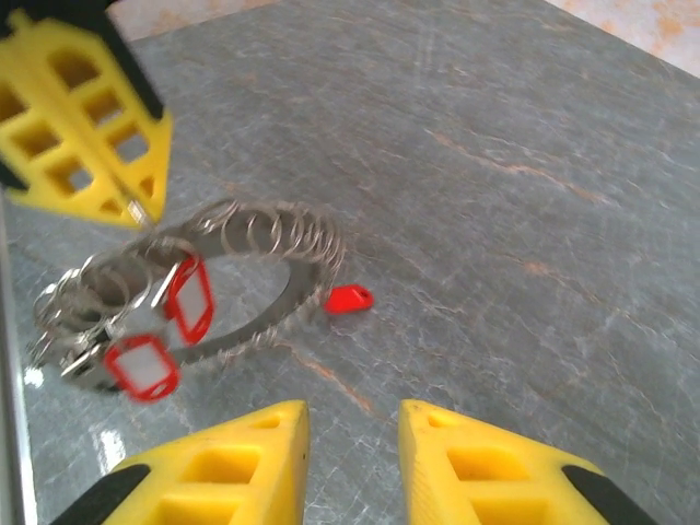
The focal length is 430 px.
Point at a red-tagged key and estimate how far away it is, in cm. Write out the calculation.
Location: (351, 298)
Endpoints: (346, 285), (350, 312)
Size in pixels = √((350 − 346)² + (312 − 285)²) = 27 px
Physical size ≈ 1.9 cm
Distance = focal length × physical size ÷ size in pixels = 430 × 1.9 ÷ 27 = 30.3 cm
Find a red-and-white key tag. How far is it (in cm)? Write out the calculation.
Location: (142, 365)
Endpoints: (118, 384), (166, 352)
Size in pixels = √((166 − 118)² + (384 − 352)²) = 58 px
Physical size ≈ 2.4 cm
Distance = focal length × physical size ÷ size in pixels = 430 × 2.4 ÷ 58 = 17.8 cm
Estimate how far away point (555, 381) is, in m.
0.28
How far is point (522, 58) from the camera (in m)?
0.51
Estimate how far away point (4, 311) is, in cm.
31.9
